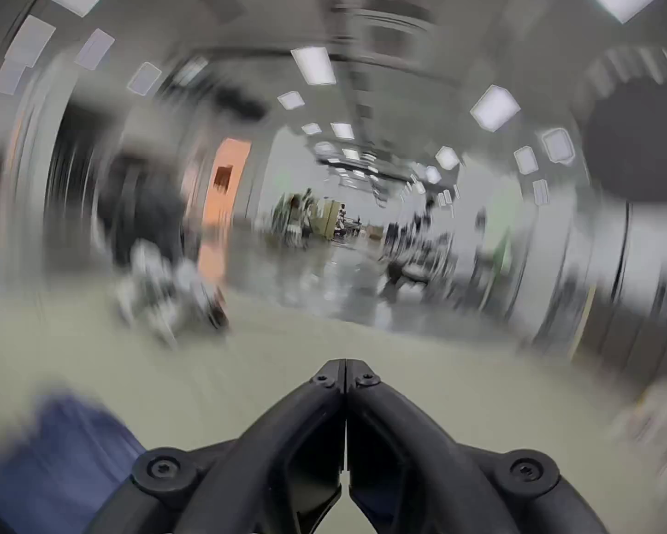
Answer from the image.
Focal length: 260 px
the spot at (542, 238) range from camera:
96.8 inches.
distance camera to the spot at (174, 291):
25.6 inches.
depth order the spot at (285, 322) vs the spot at (127, 326) - farther:
The spot at (285, 322).
distance from the spot at (190, 116) to the spot at (415, 65):
214.8 inches.
distance camera to the spot at (415, 65):
106.1 inches.
camera-to-spot at (190, 116) distance:
204.9 inches.
